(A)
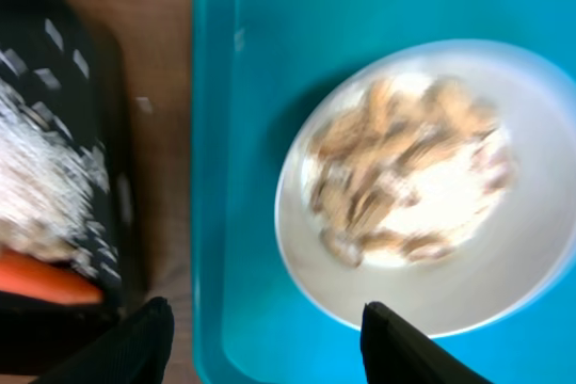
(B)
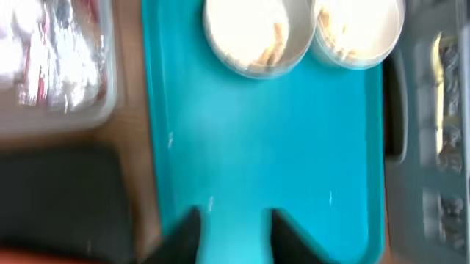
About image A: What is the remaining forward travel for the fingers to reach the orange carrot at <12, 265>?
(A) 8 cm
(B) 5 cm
(A)
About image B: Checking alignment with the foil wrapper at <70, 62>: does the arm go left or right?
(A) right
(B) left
(B)
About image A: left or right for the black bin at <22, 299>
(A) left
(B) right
(A)
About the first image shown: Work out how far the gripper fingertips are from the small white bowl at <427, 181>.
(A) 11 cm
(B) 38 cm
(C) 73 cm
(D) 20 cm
(A)
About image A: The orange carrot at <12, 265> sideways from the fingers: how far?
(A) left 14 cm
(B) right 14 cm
(A)
